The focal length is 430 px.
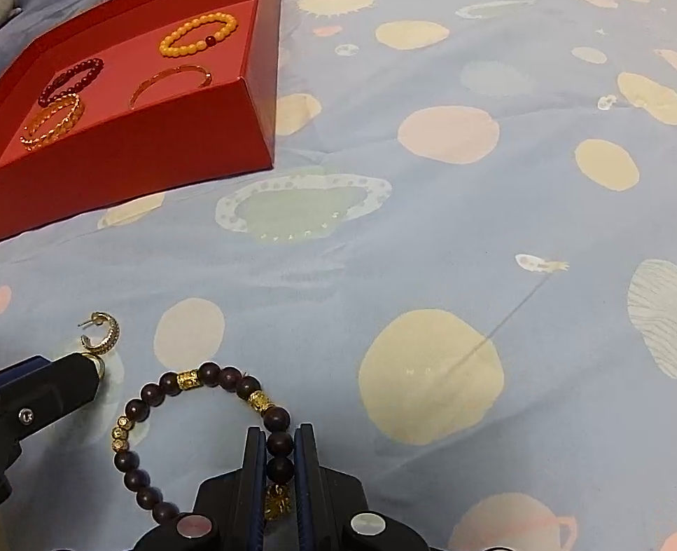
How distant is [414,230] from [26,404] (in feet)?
0.483

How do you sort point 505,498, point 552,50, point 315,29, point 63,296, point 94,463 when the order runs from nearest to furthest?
point 505,498, point 94,463, point 63,296, point 552,50, point 315,29

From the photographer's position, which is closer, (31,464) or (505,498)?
(505,498)

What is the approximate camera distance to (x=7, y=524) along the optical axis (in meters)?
0.116

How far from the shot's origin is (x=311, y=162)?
19.2cm

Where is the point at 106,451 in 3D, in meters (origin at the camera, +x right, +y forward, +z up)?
(-0.083, 0.131, -0.062)

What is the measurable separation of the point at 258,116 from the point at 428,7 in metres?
0.198

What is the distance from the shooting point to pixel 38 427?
0.107 metres

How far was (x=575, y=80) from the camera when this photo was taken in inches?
8.23

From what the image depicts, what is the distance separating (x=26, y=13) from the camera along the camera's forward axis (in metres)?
0.817

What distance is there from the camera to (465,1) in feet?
0.907

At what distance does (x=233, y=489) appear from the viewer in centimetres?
8.2

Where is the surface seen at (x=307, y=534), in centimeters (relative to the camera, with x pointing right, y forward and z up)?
(-0.5, 7.0, -4.7)

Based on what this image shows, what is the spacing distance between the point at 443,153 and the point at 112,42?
337 mm

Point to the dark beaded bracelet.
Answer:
[202,437]

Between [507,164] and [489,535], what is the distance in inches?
5.72

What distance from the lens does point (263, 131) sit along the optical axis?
6.90 inches

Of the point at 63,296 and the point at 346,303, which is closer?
the point at 346,303
